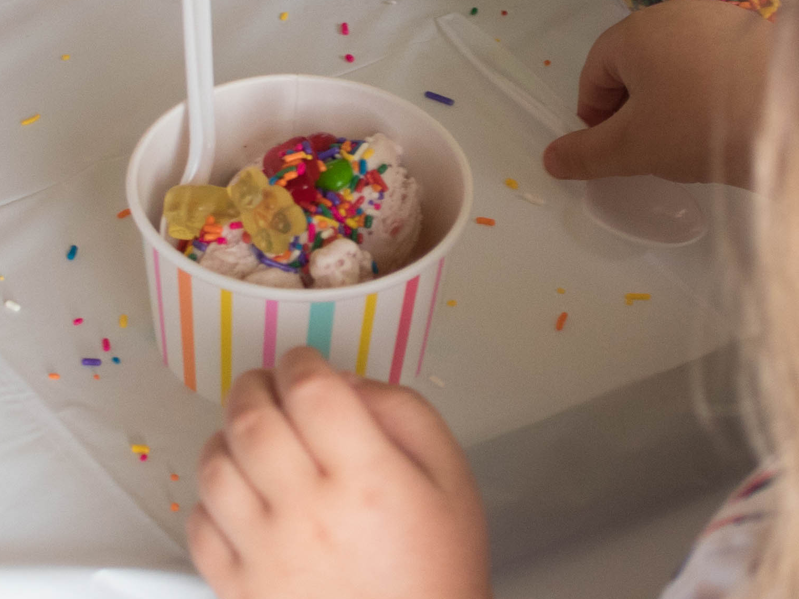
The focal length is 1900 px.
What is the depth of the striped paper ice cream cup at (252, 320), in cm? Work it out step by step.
Opposite edges: (128, 204), (472, 204)
Actual size across the line of sight ≈ 12.8 cm
Apparent size = 472 − 128 = 344 px
Distance from the camera = focal length × actual size ÷ apparent size = 1900 × 12.8 ÷ 344 = 70.7 cm
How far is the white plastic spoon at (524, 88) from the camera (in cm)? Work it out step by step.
Opposite edges: (438, 27), (703, 234)
Actual size across the line of sight ≈ 14.4 cm
Apparent size = √((703 − 438)² + (234 − 27)²) = 336 px
Distance from the camera = focal length × actual size ÷ apparent size = 1900 × 14.4 ÷ 336 = 81.4 cm
